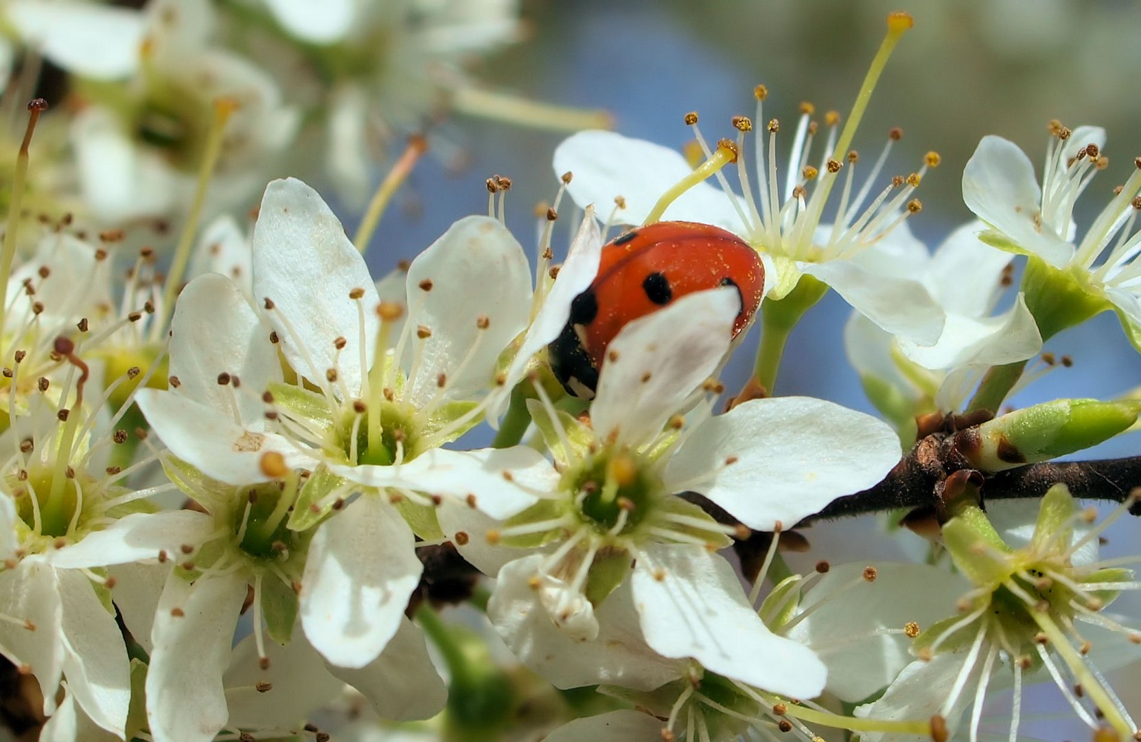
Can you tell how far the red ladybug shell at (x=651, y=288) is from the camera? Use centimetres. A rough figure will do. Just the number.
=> 6
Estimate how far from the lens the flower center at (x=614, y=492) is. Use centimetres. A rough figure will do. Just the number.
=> 6
